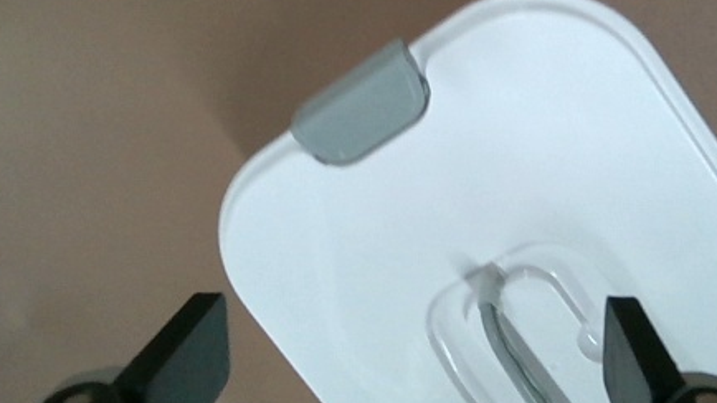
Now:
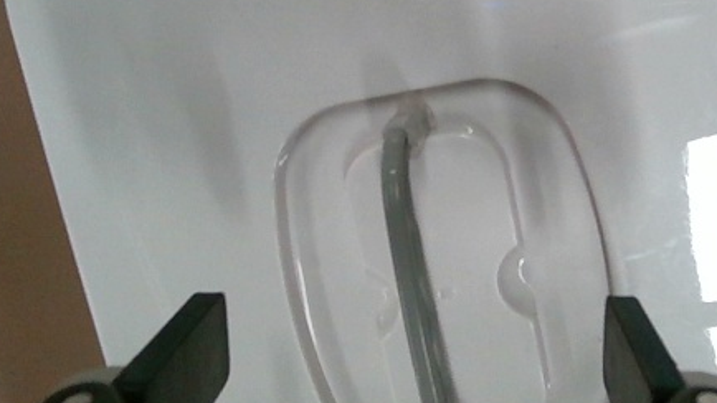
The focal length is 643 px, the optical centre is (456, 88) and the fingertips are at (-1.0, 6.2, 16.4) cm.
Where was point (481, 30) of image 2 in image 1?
[510, 220]
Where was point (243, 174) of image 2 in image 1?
[408, 338]
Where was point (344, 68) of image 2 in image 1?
[441, 266]
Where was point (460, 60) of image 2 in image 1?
[504, 240]
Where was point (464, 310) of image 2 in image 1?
[568, 372]
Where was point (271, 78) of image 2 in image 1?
[403, 285]
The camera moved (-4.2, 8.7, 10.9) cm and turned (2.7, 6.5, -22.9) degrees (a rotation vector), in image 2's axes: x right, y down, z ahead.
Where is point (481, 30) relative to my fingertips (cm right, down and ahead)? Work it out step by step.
In image 1: (510, 220)
Lens distortion: small
Without the rotation = (510, 220) rotated by (-2.7, -6.5, 22.9) degrees = (377, 248)
Disparity in y = 248 - 30 = 218 px
Pixels from centre = 248 - 88 = 160 px
Depth = (focal length · move down - pixels from centre · move ahead) / disparity = (643 · 8.7 - 160 · 10.9) / 218 = (5594.1 - 1744) / 218 = 3850.1 / 218 = 17.7 cm
Right of the camera = (x - centre x) · depth / focal length = (481 - 456) · 17.7 / 643 = 0.7 cm
Down from the camera = (y - centre y) · depth / focal length = (30 - 88) · 17.7 / 643 = -1.6 cm
From the fingertips = (right, down, depth) - fingertips = (0.7, -1.6, 17.7) - (-1.0, 6.2, 16.4) = (1.7, -7.8, 1.3) cm
Between the fingers? no
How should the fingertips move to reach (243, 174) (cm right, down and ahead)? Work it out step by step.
In image 1: (408, 338)
Lens distortion: small
Without the rotation = (408, 338) rotated by (-2.7, -6.5, 22.9) degrees = (230, 324)
Disparity in y = 324 - 174 = 150 px
Pixels from centre = 324 - 88 = 236 px
Depth = (focal length · move down - pixels from centre · move ahead) / disparity = (643 · 8.7 - 236 · 10.9) / 150 = (5594.1 - 2572.4) / 150 = 3021.7 / 150 = 20.1 cm
Right of the camera = (x - centre x) · depth / focal length = (243 - 456) · 20.1 / 643 = -6.7 cm
Down from the camera = (y - centre y) · depth / focal length = (174 - 88) · 20.1 / 643 = 2.7 cm
From the fingertips = (right, down, depth) - fingertips = (-6.7, 2.7, 20.1) - (-1.0, 6.2, 16.4) = (-5.7, -3.5, 3.7) cm
Between the fingers? no
